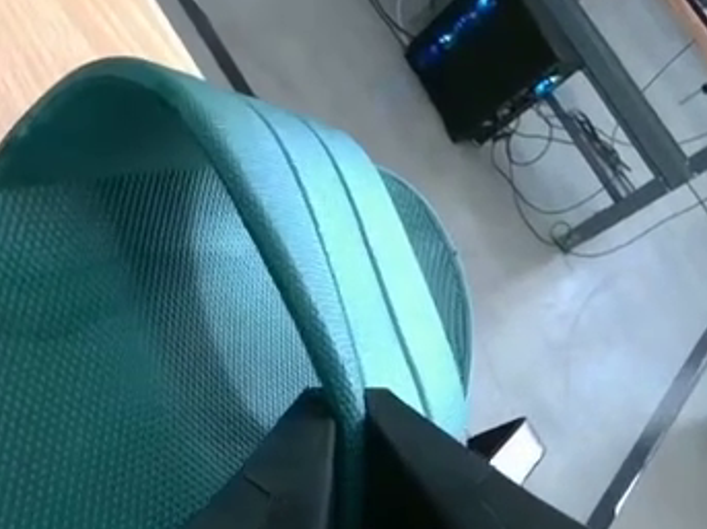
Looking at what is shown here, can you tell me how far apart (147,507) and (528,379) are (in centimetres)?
227.8

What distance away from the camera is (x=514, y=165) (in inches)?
115.57

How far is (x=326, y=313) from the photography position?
101mm

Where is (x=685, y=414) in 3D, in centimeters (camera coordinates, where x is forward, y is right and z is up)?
(295.3, 140.7, -64.9)

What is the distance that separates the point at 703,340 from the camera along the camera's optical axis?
3.512 metres

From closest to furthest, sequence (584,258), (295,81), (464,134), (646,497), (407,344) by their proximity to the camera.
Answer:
1. (407,344)
2. (295,81)
3. (646,497)
4. (464,134)
5. (584,258)

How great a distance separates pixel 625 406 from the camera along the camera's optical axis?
265.8 cm

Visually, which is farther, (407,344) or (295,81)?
(295,81)

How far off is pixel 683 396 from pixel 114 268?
331.3cm

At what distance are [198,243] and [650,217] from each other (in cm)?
407.4

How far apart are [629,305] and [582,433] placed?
94.9 cm

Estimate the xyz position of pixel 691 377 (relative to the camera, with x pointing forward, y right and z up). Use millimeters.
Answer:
(3197, 1545, -528)

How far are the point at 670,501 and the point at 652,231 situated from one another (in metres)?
1.661

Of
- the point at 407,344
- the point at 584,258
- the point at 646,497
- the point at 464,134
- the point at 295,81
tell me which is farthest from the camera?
the point at 584,258

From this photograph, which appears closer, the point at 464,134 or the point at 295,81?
the point at 295,81

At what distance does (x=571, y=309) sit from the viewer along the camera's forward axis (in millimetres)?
2737

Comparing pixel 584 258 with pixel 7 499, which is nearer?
pixel 7 499

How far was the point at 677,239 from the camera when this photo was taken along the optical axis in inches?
155.70

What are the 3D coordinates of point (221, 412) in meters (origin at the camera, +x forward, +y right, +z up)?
(0.148, -0.030, -0.034)

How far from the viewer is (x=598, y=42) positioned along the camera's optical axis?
258.9cm

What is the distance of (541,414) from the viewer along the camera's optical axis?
7.379 feet

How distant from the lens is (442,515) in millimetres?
66

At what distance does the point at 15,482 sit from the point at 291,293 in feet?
0.243
